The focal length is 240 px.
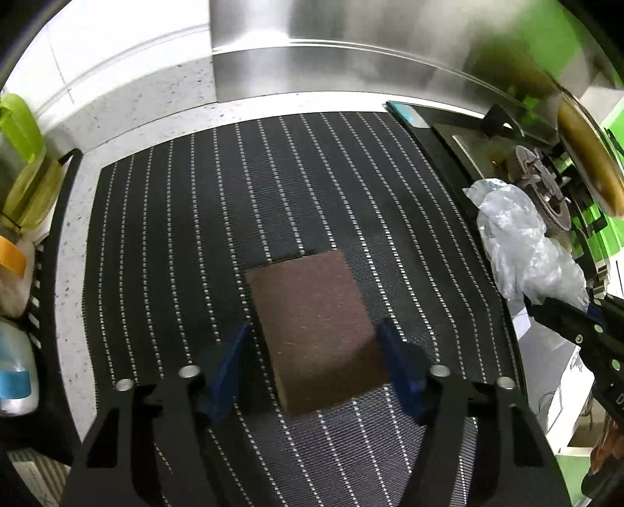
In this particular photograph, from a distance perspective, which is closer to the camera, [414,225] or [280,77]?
[414,225]

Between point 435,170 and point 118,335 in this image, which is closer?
point 118,335

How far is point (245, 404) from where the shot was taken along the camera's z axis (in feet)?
0.356

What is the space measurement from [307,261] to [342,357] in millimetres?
48

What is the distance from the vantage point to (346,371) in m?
0.095

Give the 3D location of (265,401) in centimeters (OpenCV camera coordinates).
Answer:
(-2.6, 7.3, 11.0)

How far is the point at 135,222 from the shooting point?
134mm

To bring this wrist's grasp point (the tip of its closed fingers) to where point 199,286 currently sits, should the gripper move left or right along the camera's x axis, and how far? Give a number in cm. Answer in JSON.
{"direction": "left", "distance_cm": 6.6}

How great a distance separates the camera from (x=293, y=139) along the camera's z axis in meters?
0.178

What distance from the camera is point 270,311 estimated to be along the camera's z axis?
10.3 cm

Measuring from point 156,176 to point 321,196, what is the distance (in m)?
0.131

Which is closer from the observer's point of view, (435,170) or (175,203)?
(175,203)

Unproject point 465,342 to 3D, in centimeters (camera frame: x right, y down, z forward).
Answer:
(10.6, 5.5, 13.8)

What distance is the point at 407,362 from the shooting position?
3.17 inches

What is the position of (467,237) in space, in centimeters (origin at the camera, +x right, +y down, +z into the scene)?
(12.7, -2.2, 17.0)

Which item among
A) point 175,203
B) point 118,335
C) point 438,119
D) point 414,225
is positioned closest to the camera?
point 118,335

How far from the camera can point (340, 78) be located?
0.666 feet

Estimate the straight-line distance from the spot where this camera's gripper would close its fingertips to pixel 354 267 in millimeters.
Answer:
44

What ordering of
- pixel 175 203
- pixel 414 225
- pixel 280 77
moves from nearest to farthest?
pixel 175 203
pixel 414 225
pixel 280 77

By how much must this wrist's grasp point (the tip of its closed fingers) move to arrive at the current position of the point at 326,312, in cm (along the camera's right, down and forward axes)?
(0.5, -1.3, -2.5)

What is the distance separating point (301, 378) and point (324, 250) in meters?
0.079

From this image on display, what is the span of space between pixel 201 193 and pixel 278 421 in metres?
0.152

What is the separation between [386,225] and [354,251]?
0.033m

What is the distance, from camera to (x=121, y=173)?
0.146m

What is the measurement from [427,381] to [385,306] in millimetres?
71

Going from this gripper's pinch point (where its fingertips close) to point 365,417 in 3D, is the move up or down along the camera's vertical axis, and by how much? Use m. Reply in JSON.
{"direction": "down", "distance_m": 0.052}

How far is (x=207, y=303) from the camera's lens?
0.411 ft
